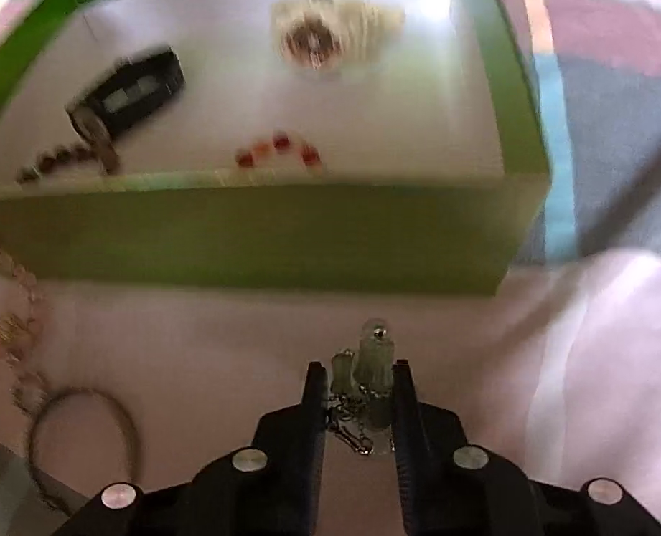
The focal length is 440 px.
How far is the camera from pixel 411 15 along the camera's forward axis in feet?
0.836

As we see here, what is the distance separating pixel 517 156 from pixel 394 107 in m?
0.103

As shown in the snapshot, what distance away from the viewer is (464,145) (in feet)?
0.658

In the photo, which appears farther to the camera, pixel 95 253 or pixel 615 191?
pixel 615 191

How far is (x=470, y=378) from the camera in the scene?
0.501 ft

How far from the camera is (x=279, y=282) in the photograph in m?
0.169

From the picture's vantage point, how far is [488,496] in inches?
2.54

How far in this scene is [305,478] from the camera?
7.5 cm

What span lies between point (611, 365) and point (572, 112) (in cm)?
14.1

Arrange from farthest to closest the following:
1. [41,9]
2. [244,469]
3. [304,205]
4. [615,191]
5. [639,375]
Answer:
1. [41,9]
2. [615,191]
3. [639,375]
4. [304,205]
5. [244,469]

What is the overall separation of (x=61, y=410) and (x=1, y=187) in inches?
5.92

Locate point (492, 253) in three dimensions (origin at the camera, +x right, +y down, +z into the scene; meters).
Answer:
(0.052, -0.005, 0.136)

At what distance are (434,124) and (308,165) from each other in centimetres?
6.7

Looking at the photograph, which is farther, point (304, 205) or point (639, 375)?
point (639, 375)

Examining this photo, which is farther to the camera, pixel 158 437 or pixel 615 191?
pixel 615 191

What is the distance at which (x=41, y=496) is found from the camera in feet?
0.474

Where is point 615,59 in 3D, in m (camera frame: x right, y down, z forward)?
(0.188, -0.140, 0.227)

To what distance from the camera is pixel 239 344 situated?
0.168 m

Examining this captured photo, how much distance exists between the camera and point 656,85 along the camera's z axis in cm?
21.4

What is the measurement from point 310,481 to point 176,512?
0.085ft

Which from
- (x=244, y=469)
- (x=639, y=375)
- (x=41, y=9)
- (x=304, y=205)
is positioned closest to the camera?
(x=244, y=469)

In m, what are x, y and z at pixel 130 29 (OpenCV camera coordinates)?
(-0.155, -0.179, 0.276)

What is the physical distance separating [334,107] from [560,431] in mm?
185
